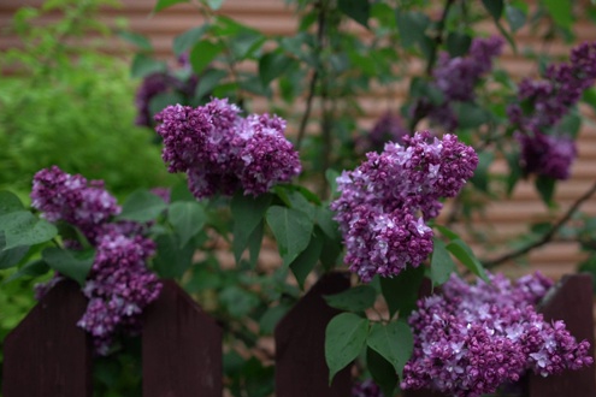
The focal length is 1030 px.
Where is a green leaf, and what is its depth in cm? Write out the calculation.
Pixel: (344, 341)
Endpoints: (328, 380), (355, 314)
Apparent size = sqrt((355 - 328)**2 + (380 - 314)**2) = 71 px
Physical size ~ 6.5 cm
Distance from the camera = focal length * physical size / apparent size = 1030 * 6.5 / 71 = 94.3 cm
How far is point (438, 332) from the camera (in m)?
0.928
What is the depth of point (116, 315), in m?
1.006
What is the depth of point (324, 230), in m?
0.968
